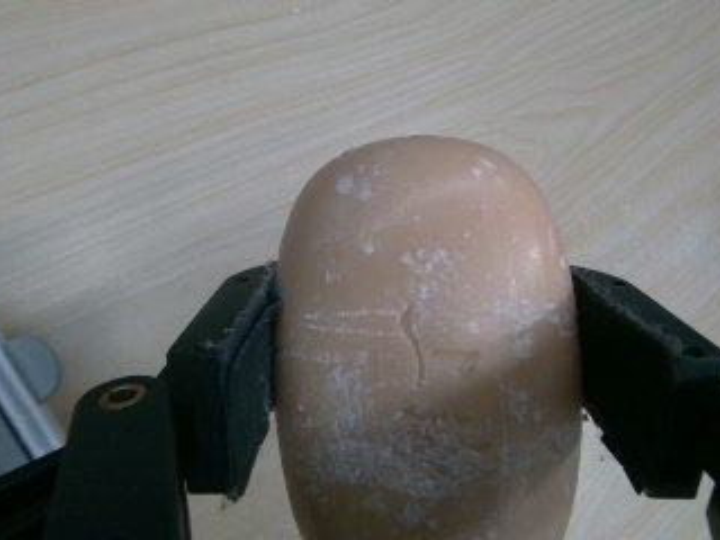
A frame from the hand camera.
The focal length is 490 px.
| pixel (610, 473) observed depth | 8.8 in |
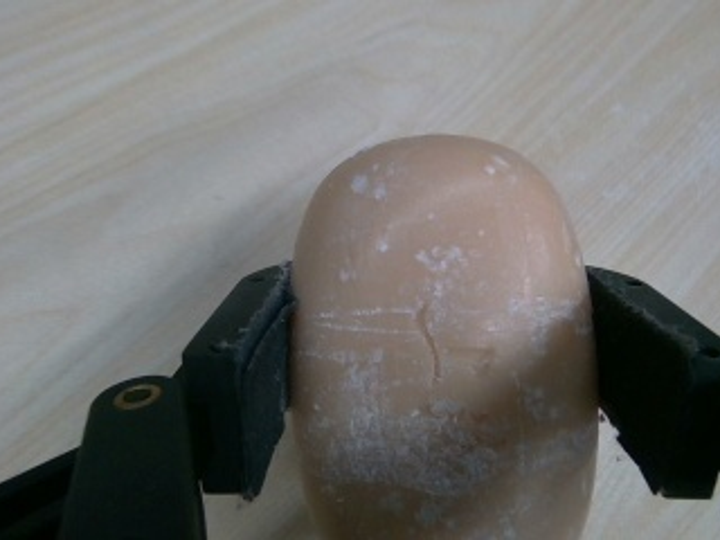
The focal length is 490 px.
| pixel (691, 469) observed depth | 2.6 in |
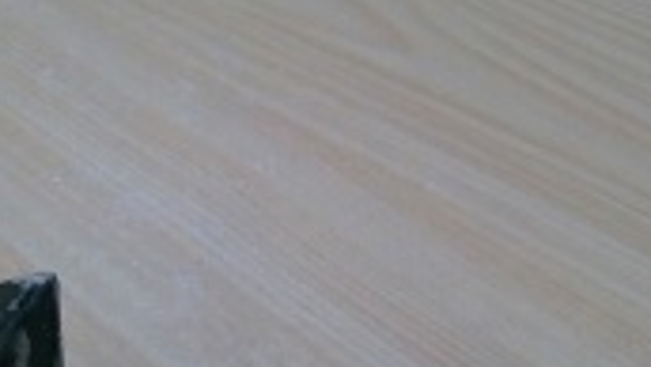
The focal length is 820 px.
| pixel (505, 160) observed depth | 8.8 in |
